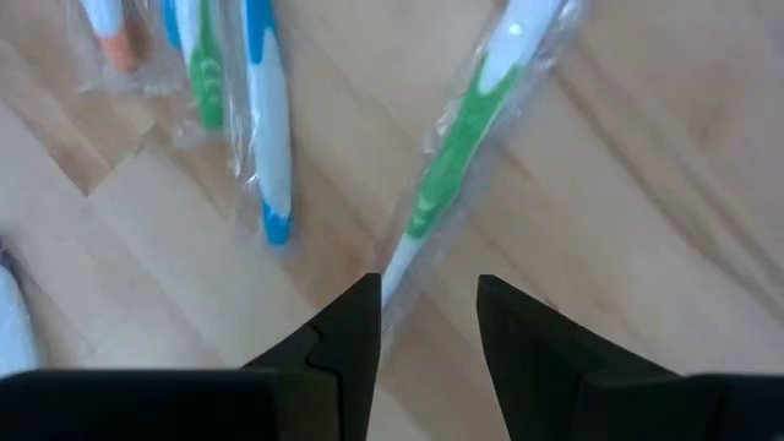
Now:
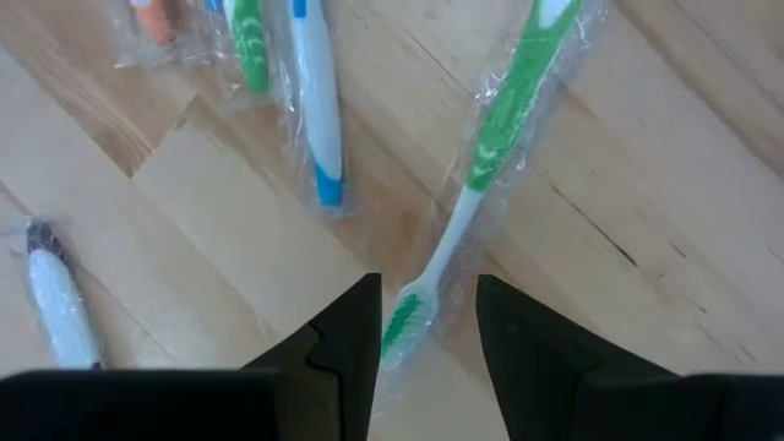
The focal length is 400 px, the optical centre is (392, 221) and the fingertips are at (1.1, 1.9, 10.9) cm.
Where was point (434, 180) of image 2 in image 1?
[378, 224]
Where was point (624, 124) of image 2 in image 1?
[554, 186]
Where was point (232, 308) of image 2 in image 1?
[179, 329]
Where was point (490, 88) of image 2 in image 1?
[431, 147]
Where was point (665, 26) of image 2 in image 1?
[593, 100]
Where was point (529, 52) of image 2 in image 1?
[467, 118]
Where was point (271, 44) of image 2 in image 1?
[228, 86]
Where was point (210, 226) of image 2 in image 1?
[161, 250]
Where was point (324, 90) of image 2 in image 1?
[276, 133]
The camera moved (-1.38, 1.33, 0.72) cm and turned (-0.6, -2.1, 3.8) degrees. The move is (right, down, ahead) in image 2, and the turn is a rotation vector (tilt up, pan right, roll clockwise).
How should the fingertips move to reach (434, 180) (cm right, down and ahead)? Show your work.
Match in image 1: (378, 224)
Lens distortion: small
Without the rotation = (378, 224) rotated by (0.6, 2.1, -3.8) degrees = (393, 220)
Disparity in x = 393 - 434 = -41 px
Pixels from centre = 393 - 392 = 1 px
Depth = (focal length * move right - pixels from centre * move ahead) / disparity = (400 * (-1.38) - 1 * 0.72) / (-41) = (-552 - 0.72) / (-41) = -552.72 / (-41) = 13.5 cm
Right of the camera = (x - centre x) * depth / focal length = (434 - 392) * 13.5 / 400 = 1.4 cm
Down from the camera = (y - centre y) * depth / focal length = (180 - 221) * 13.5 / 400 = -1.4 cm
Offset = (right, down, depth) - fingertips = (1.4, -1.4, 13.5) - (1.1, 1.9, 10.9) = (0.3, -3.3, 2.6) cm
If I closed now, would that point be between the fingertips? no
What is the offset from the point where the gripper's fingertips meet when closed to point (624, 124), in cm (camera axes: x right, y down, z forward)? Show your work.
Match in image 1: (554, 186)
Lens distortion: small
Without the rotation = (554, 186) rotated by (0.6, 2.1, -3.8) degrees = (569, 170)
Disparity in x = 569 - 624 = -55 px
Pixels from centre = 569 - 392 = 177 px
Depth = (focal length * move right - pixels from centre * move ahead) / disparity = (400 * (-1.38) - 177 * 0.72) / (-55) = (-552 - 127.44) / (-55) = -679.44 / (-55) = 12.4 cm
Right of the camera = (x - centre x) * depth / focal length = (624 - 392) * 12.4 / 400 = 7.2 cm
Down from the camera = (y - centre y) * depth / focal length = (124 - 221) * 12.4 / 400 = -3.0 cm
Offset = (right, down, depth) - fingertips = (7.2, -3.0, 12.4) - (1.1, 1.9, 10.9) = (6.1, -4.9, 1.5) cm
If I closed now, would that point be between the fingertips? no
